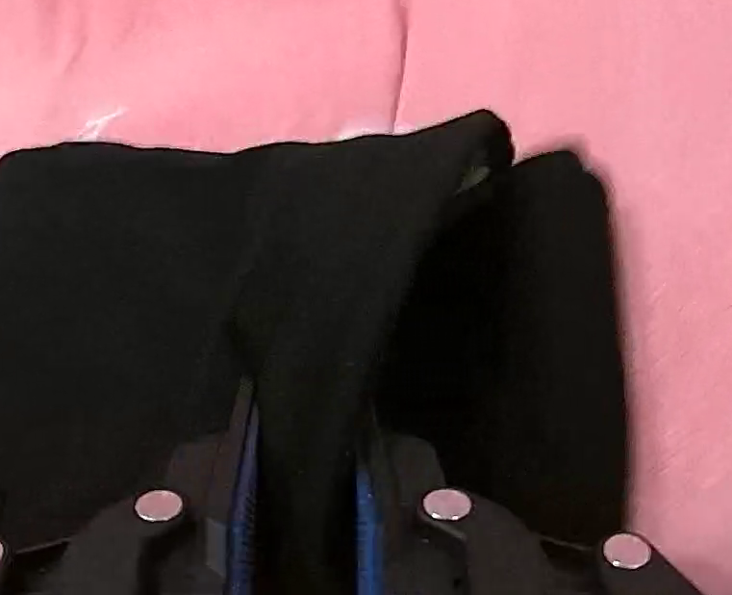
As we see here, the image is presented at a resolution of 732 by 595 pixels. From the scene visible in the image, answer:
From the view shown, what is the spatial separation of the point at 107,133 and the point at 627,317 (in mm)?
343

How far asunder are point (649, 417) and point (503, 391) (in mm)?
55

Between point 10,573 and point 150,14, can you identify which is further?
point 150,14

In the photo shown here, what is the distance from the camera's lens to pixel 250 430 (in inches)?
4.08

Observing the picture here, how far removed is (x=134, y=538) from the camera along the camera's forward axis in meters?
0.070

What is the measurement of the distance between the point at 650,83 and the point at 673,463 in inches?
6.79

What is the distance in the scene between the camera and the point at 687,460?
155 mm

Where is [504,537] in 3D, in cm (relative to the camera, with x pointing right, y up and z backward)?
(1.9, -3.3, -7.4)

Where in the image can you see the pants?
(114, 306)

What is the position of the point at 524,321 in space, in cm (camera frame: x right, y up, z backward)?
(4.7, -0.7, -17.0)

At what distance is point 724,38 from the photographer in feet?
0.758

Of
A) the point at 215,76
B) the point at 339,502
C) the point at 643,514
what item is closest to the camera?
the point at 339,502

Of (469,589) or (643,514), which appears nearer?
(469,589)

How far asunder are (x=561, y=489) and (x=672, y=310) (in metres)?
0.082

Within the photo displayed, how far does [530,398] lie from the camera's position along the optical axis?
0.159 metres

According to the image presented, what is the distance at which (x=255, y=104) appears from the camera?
1.138 feet

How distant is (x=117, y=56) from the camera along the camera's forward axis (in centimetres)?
44.7

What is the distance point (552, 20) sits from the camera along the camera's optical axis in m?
0.292
